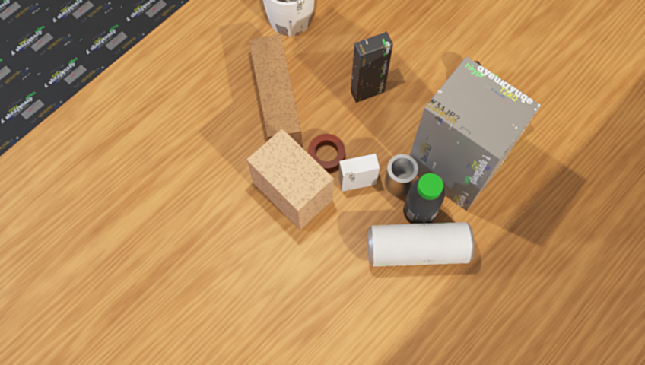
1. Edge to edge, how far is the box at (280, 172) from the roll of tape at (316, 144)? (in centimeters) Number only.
1.4
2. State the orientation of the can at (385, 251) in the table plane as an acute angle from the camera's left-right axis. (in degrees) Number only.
2
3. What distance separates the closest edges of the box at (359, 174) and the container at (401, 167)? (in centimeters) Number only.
1.2
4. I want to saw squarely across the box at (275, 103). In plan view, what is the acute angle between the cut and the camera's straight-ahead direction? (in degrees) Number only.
78
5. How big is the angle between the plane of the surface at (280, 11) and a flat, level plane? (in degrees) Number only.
88
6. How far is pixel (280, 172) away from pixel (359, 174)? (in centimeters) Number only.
10.7
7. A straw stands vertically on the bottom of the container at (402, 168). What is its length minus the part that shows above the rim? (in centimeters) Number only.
4.7
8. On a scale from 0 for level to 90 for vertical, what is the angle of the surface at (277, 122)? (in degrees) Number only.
0
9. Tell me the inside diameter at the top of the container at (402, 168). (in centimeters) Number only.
3.1
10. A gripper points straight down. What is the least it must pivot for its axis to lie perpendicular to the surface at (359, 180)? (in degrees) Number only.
90
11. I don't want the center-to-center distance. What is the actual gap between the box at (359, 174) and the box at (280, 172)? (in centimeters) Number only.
1.8
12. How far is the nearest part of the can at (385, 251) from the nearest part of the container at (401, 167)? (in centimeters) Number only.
5.0
